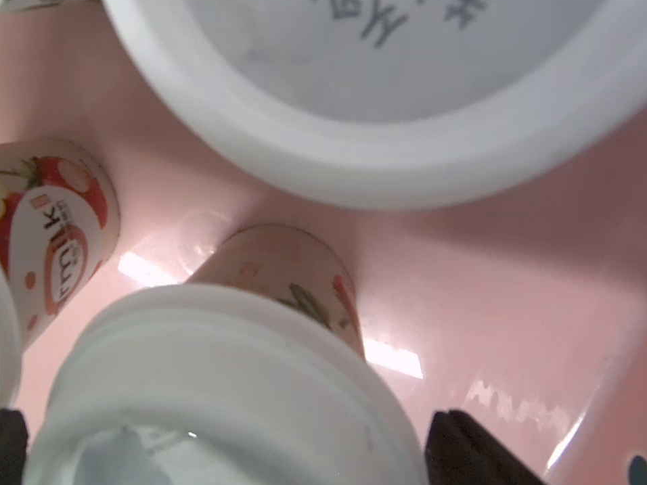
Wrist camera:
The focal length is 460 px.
Query: Could you estimate how far the spot at column 25, row 215 is from the camera? Answer in a sentence.
Result: The z-distance from the camera to the spot at column 25, row 215 is 3.7 inches.
Query: Nearer to camera: the spot at column 355, row 74, or the spot at column 627, row 454? Answer in a sentence.
Result: Comparing the spot at column 355, row 74 with the spot at column 627, row 454, the nearer to the camera is the spot at column 355, row 74.
Query: Give me the range from the camera to the spot at column 396, row 262. Answer in a sentence.
Result: Seen from the camera, the spot at column 396, row 262 lies at a depth of 5.6 inches.
Query: What distance separates the spot at column 469, row 276 from the camera? Answer in a sentence.
Result: As far as I can tell, the spot at column 469, row 276 is 5.6 inches from the camera.
Query: How far is the spot at column 504, row 391 beyond the spot at column 1, row 218 as seen from the camera? Answer in a sentence.
Result: The difference in camera distance, the spot at column 504, row 391 minus the spot at column 1, row 218, is 2.7 inches.
